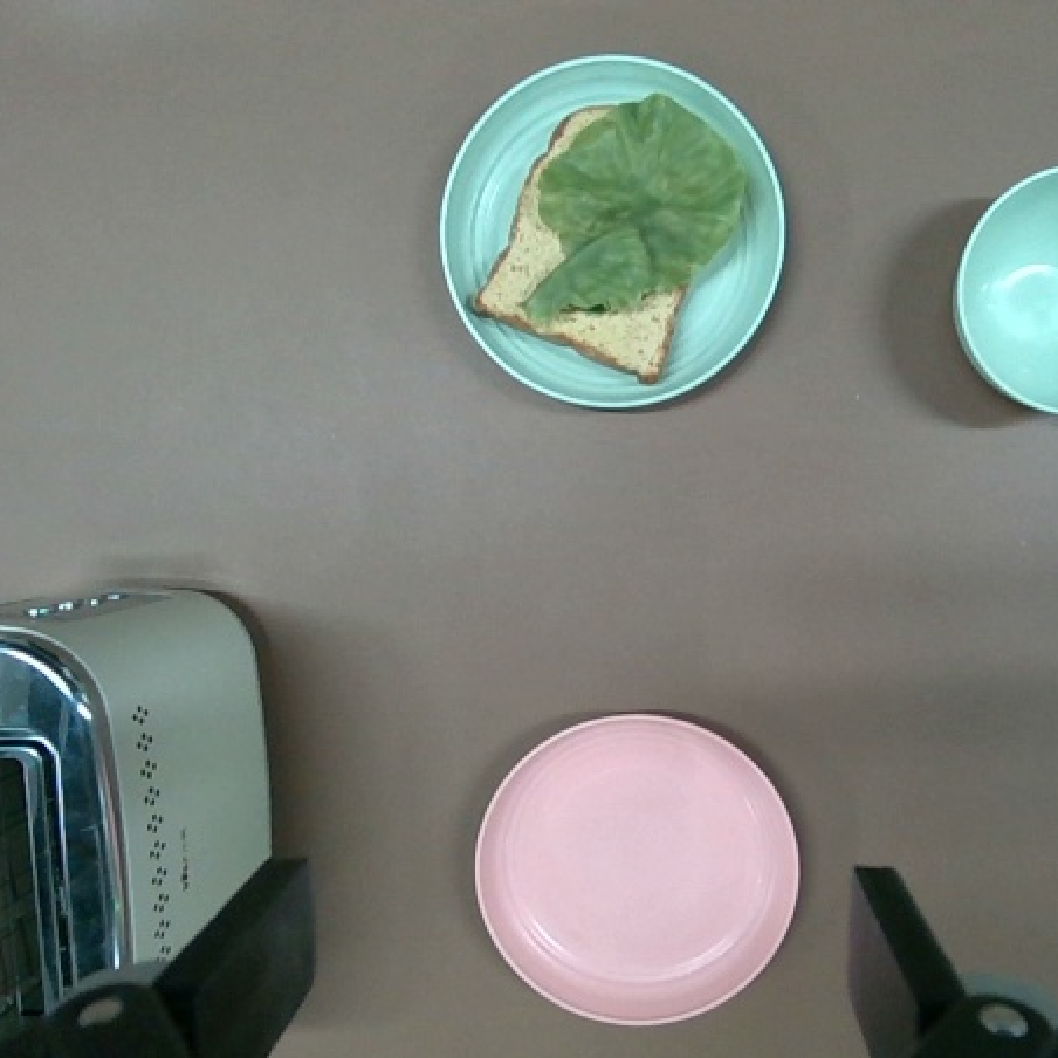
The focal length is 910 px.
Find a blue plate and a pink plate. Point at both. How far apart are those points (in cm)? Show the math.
Blue plate: pixel (731, 298), depth ≈ 53.3 cm
Pink plate: pixel (637, 841), depth ≈ 57.1 cm
Difference in the image plane ≈ 33.5 cm
Depth difference = 57.1 − 53.3 = 3.8 cm
Straight-line distance = √(difference in the image plane² + depth difference²) = √(33.5² + 3.8²) = 33.7 cm
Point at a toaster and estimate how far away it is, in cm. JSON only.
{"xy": [76, 738], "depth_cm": 39.1}
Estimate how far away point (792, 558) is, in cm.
55.8
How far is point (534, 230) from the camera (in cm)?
51.8
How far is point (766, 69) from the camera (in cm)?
53.4
